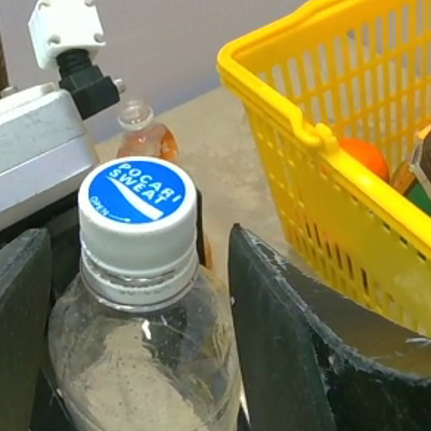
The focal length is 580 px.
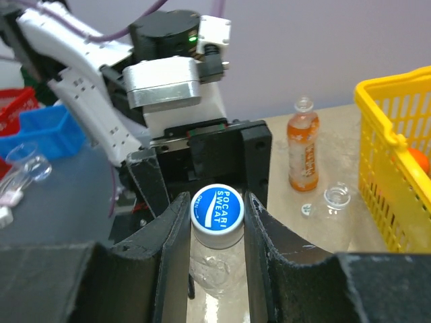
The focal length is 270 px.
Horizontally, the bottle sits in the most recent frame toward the right.
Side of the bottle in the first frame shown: left.
